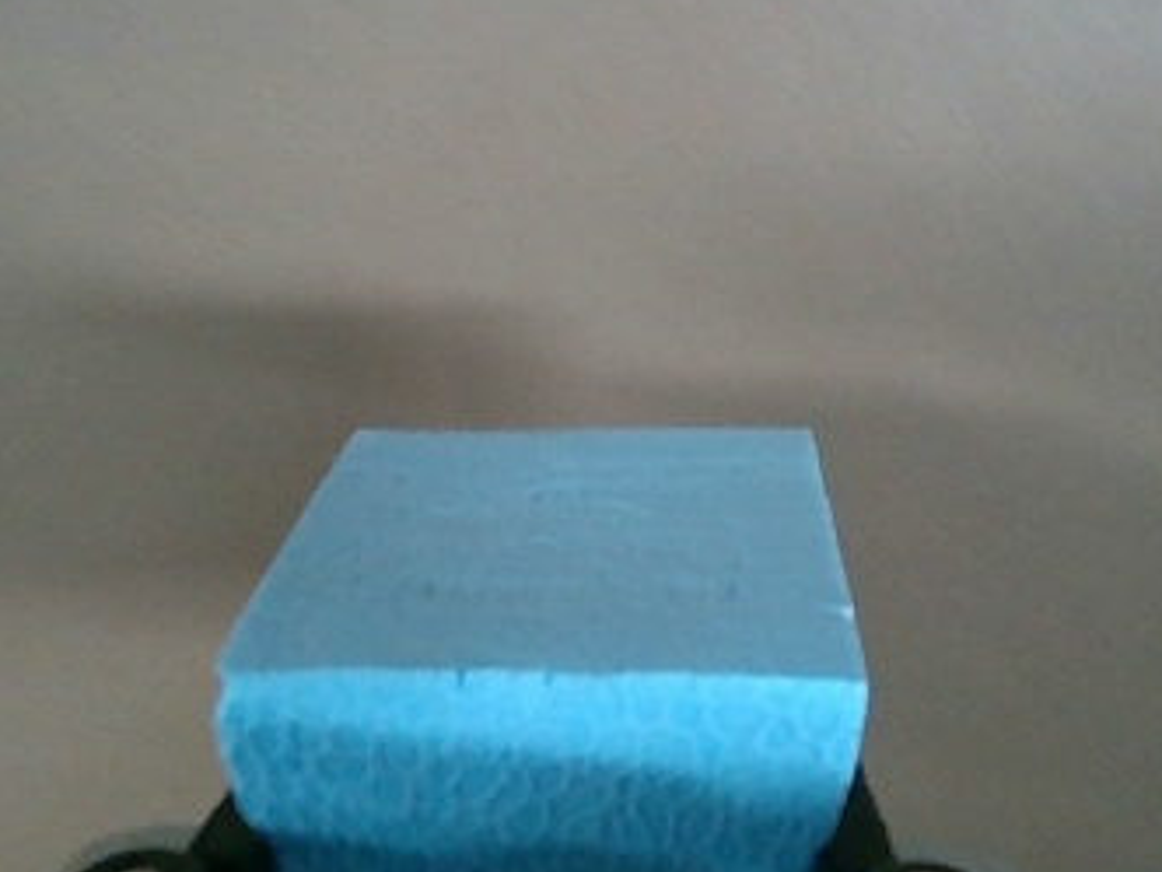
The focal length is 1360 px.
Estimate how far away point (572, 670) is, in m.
0.125
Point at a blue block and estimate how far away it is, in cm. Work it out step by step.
Location: (544, 677)
Edges: (232, 782), (848, 782)
Apparent span = 848 - 232 = 616 px
Physical span ≈ 5.8 cm
Depth = focal length × physical span / apparent span = 1360 × 5.8 / 616 = 12.8 cm
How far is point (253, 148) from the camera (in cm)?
24.4
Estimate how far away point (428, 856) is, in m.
0.129
